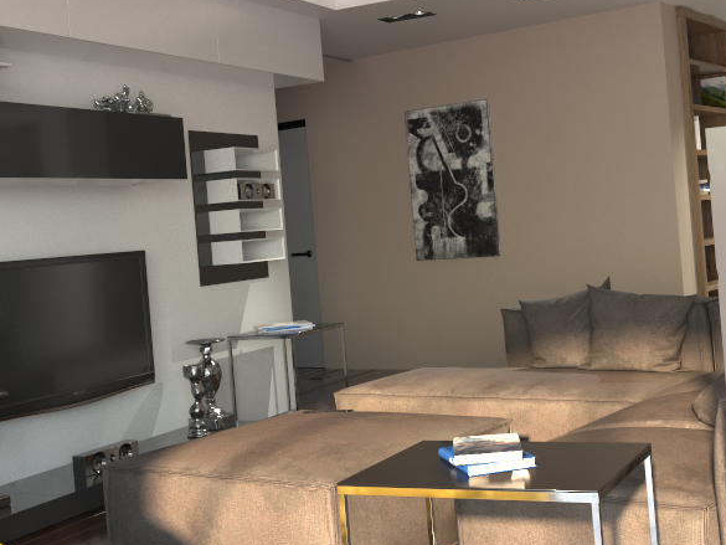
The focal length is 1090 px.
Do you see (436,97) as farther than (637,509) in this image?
Yes

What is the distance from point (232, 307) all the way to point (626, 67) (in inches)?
123

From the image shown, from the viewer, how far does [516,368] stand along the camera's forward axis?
507 centimetres

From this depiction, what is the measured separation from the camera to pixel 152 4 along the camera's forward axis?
18.2 ft

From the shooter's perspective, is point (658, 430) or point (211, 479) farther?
point (211, 479)

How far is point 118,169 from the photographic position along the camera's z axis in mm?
5258

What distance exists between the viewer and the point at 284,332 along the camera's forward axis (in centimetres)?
648

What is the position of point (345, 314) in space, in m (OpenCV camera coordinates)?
(-0.14, 0.34, 9.01)

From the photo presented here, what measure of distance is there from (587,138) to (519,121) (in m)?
0.57

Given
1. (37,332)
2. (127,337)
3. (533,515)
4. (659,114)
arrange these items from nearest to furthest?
(533,515), (37,332), (127,337), (659,114)

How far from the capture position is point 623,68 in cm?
734

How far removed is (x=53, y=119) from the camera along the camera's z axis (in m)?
4.90

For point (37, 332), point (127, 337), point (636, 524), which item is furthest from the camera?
point (127, 337)

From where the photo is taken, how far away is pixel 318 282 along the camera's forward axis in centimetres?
916

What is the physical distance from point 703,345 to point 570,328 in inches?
23.4

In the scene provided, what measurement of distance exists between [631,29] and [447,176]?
70.8 inches

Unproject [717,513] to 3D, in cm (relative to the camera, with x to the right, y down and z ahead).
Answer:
(87, 59, 265)

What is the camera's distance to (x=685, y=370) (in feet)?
15.4

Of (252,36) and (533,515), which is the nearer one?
(533,515)

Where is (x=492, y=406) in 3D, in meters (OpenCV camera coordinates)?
(0.54, 0.56, 4.59)

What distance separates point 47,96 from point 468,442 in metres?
3.60

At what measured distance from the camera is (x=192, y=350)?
631 centimetres

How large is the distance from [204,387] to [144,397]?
1.10 ft
